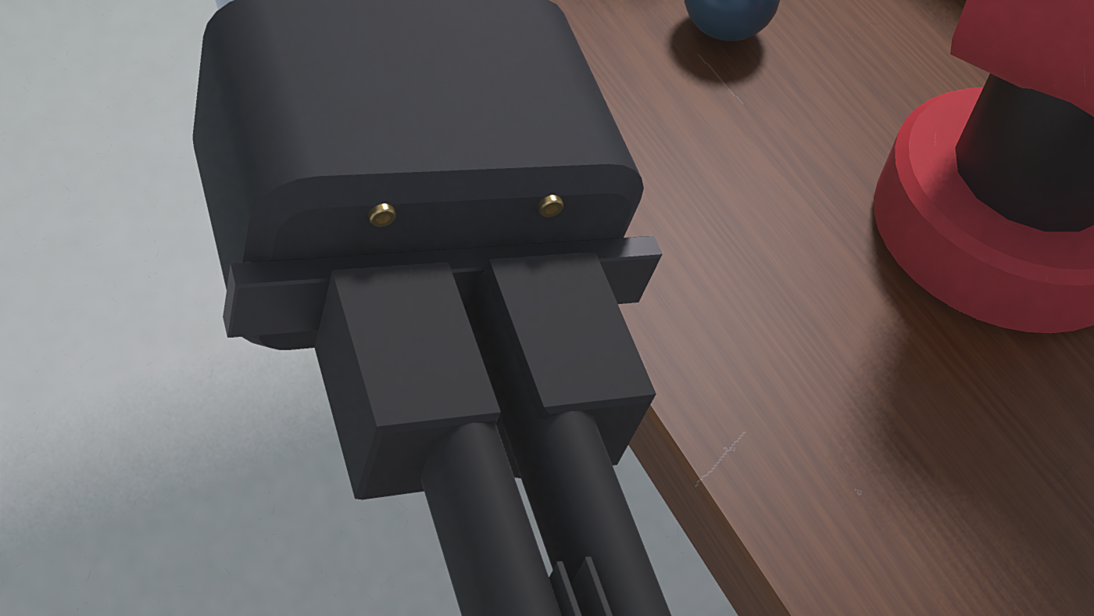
The range from the camera to the surface at column 680, row 483 is forty-seven centimetres.
The range from the camera to the surface at column 1071, row 54 is forty-four centimetres.
The range from the camera to the surface at column 430, row 237 is twenty-seven centimetres.
The range from the camera to the surface at column 402, row 73 is twenty-seven centimetres.
The range from the camera to the surface at column 1042, row 119 is forty-seven centimetres.
The range from the camera to the surface at column 992, row 462 is forty-eight centimetres.
The surface at column 1070, row 44 lies at roughly forty-four centimetres from the camera.
